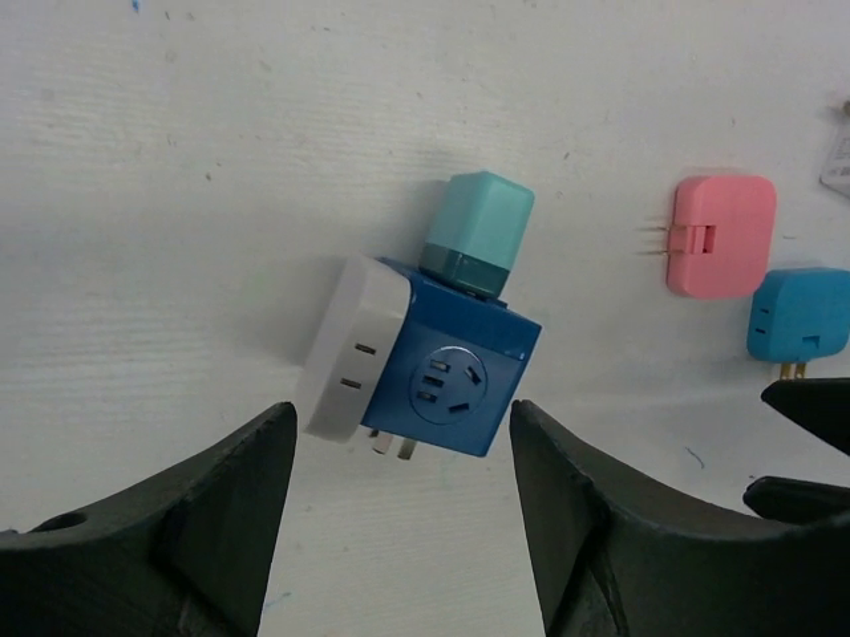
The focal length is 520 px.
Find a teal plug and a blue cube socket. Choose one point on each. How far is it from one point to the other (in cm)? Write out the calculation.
Teal plug: pixel (481, 228), depth ≈ 19.4 cm
Blue cube socket: pixel (458, 365), depth ≈ 19.3 cm
Gap across the image ≈ 5.2 cm
Depth gap = 19.4 - 19.3 = 0.1 cm
Straight-line distance = sqrt(gap across the image^2 + depth gap^2) = sqrt(5.2^2 + 0.1^2) = 5.2 cm
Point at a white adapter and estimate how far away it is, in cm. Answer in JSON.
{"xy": [348, 348], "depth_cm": 16.8}
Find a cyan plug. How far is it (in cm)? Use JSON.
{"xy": [797, 313], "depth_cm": 29.9}
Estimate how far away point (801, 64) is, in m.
0.278
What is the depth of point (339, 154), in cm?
21.9
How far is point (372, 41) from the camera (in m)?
0.213
